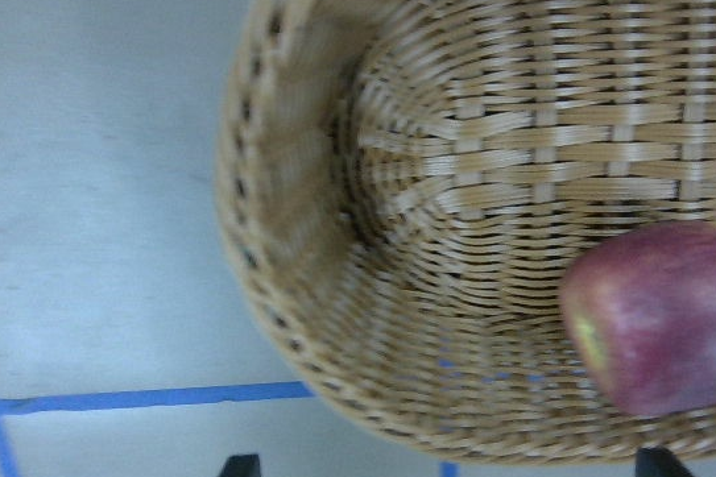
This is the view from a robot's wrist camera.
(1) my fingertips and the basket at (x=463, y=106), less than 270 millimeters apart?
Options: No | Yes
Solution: Yes
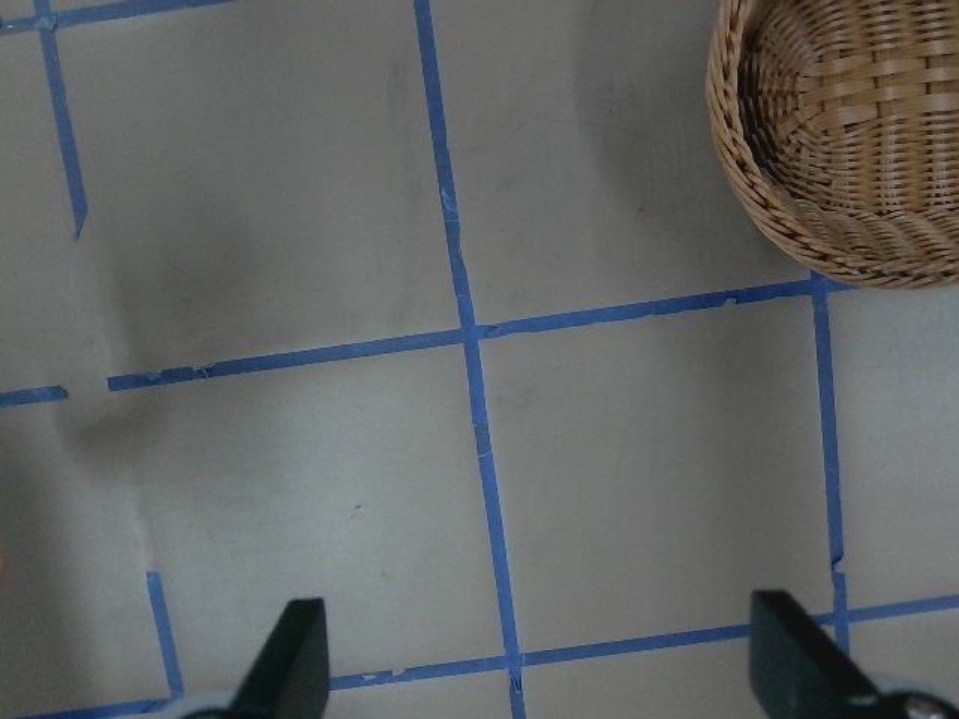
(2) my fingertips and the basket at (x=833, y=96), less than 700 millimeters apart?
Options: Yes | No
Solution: Yes
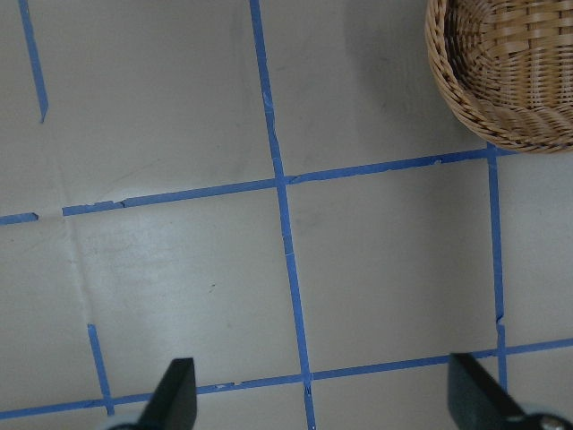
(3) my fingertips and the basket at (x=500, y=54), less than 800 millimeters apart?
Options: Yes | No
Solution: Yes
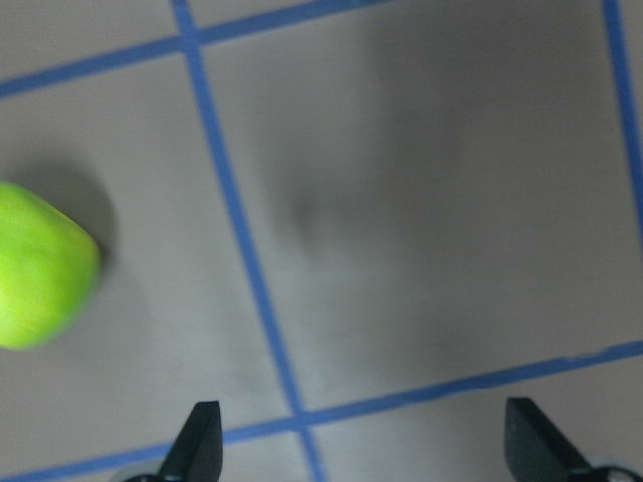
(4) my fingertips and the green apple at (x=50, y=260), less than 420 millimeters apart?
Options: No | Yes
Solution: Yes
